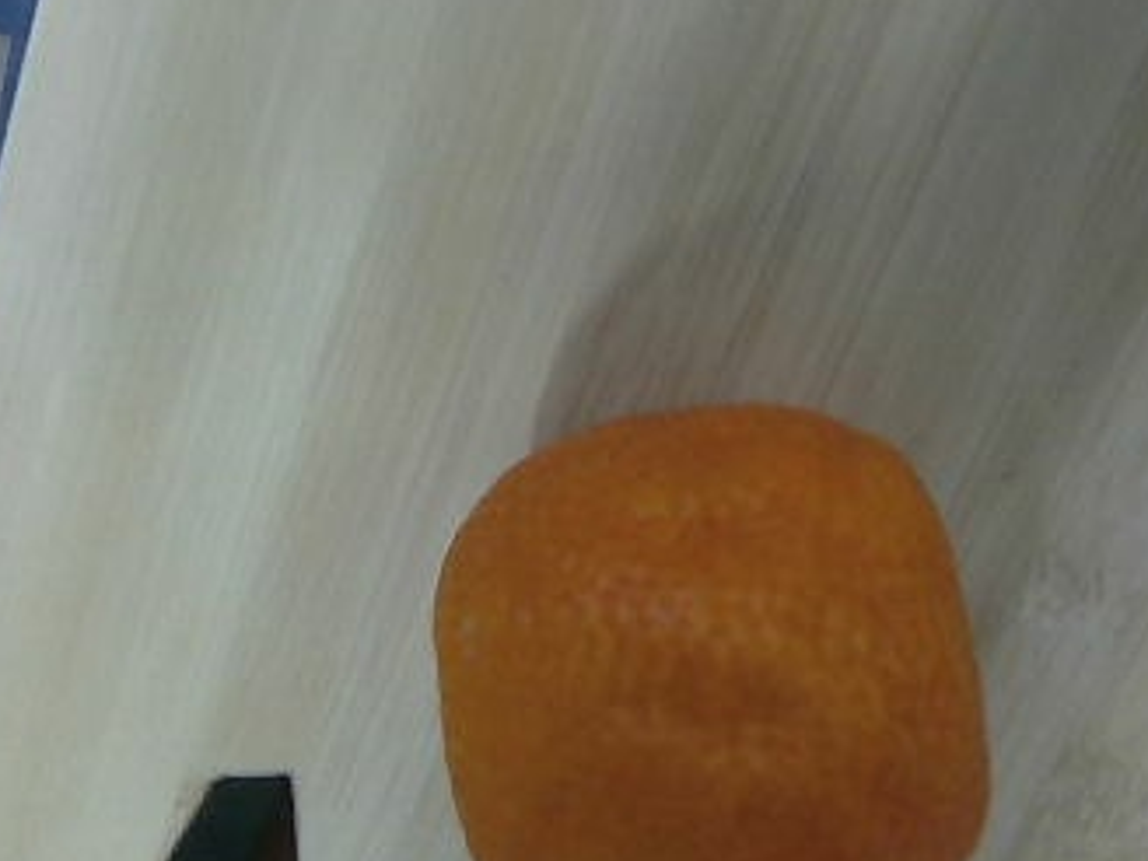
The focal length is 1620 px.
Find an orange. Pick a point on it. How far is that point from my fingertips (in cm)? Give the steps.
Where the fingertips would meet: at (772, 847), depth ≈ 16.0 cm
Orange: at (719, 729), depth ≈ 19.0 cm
Forward = object depth - fingertip depth = 19.0 - 16.0 = 3.0 cm
Right of the fingertips ≈ -0.4 cm
Down from the fingertips ≈ -0.3 cm
Total distance = √(forward² + right² + down²) = √(3.0² + (-0.4)² + (-0.3)²) = 3.0 cm
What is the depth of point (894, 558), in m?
0.205
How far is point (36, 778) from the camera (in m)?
0.278
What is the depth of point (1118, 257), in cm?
23.8
